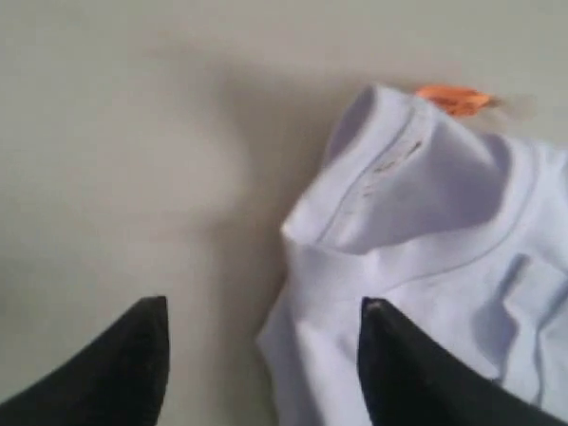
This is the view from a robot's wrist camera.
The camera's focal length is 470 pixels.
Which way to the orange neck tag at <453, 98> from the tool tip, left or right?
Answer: Right
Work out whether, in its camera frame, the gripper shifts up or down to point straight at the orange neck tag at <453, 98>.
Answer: Up
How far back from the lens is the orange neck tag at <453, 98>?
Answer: 201 millimeters
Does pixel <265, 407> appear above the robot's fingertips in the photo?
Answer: No
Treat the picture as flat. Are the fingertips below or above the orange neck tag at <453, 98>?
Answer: Below
